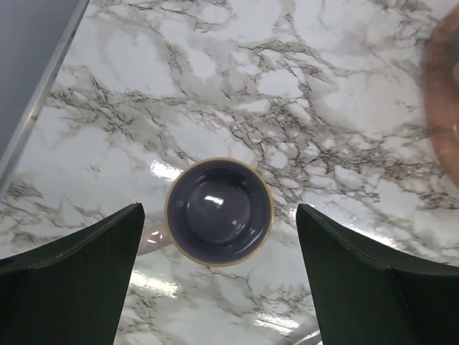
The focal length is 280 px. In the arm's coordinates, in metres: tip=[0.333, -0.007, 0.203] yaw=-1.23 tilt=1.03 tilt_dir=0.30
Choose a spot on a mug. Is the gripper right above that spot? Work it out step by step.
Mug: pixel (219, 205)
Going straight down, the gripper lands at: (216, 214)
Error right in the picture ≈ 0.003 m
Error up in the picture ≈ 0.008 m
Picture right, in the arm's axes = (cos(yaw), sin(yaw)) = (cos(-1.23), sin(-1.23)) = (0.334, -0.942)
Picture up, in the arm's axes = (-sin(yaw), cos(yaw)) = (0.942, 0.334)
Move = error right · picture right + error up · picture up = 0.003 · (0.334, -0.942) + 0.008 · (0.942, 0.334) = (0.009, 0.000) m
New position = tip + move = (0.333, -0.007) + (0.009, 0.000) = (0.342, -0.007) m
Length of the move = √(0.009² + 0.000²) = 0.009 m
Lined up (within 0.02 m)? 0.009 < 0.02, so yes
